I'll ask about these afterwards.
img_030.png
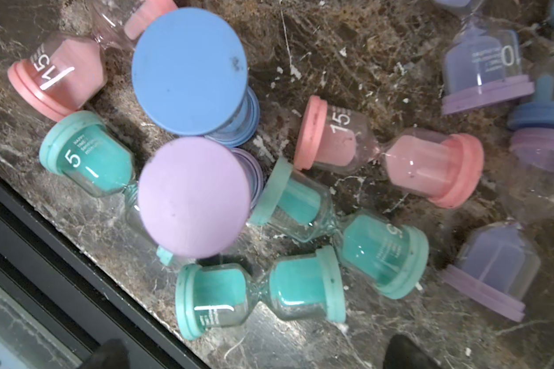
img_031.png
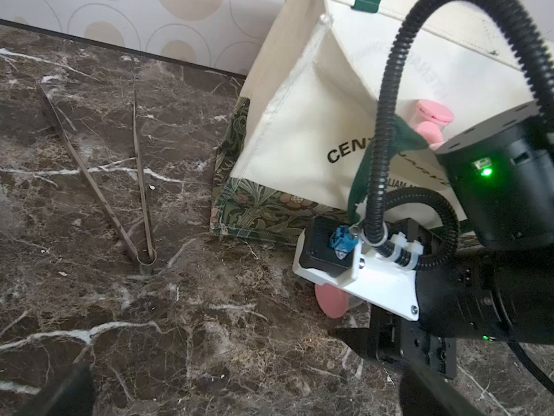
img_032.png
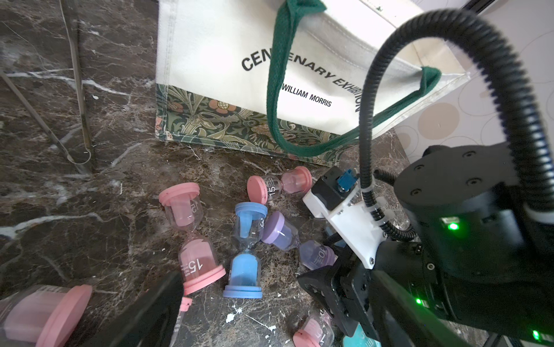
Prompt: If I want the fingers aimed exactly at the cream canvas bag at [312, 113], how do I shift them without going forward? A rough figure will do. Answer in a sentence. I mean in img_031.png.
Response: The sideways and vertical offset from the gripper's axis to the cream canvas bag at [312, 113] is 0.05 m to the right and 0.03 m up.

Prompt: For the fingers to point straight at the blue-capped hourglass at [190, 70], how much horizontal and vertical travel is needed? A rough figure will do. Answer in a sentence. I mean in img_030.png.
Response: The sideways and vertical offset from the gripper's axis to the blue-capped hourglass at [190, 70] is 0.02 m to the left and 0.07 m up.

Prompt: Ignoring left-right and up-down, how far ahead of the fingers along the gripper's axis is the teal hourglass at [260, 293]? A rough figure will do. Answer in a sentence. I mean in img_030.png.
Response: For the fingertips to be even with the teal hourglass at [260, 293], the arm must advance 0.08 m.

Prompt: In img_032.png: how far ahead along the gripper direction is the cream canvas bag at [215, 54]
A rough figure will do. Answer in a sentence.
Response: The approach depth from the fingertips to the cream canvas bag at [215, 54] is about 0.15 m.

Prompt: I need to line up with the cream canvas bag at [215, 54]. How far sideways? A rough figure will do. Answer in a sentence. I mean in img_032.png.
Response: I need to move sideways to line up with the cream canvas bag at [215, 54], and the move is 0.06 m to the left.

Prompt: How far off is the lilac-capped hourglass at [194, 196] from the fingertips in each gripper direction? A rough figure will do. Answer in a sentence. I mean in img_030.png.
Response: The move that takes the tool tip to the lilac-capped hourglass at [194, 196], in its own frame, is 0.02 m to the left, 0.04 m up and 0.03 m forward.

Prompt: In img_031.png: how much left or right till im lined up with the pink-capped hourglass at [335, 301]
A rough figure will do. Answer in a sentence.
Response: I need to move sideways to line up with the pink-capped hourglass at [335, 301], and the move is 0.09 m to the right.

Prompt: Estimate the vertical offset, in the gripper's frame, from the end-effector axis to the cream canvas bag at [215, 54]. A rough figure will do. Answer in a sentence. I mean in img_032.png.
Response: To line the gripper up with the cream canvas bag at [215, 54] in its own frame, it must move 0.10 m up.

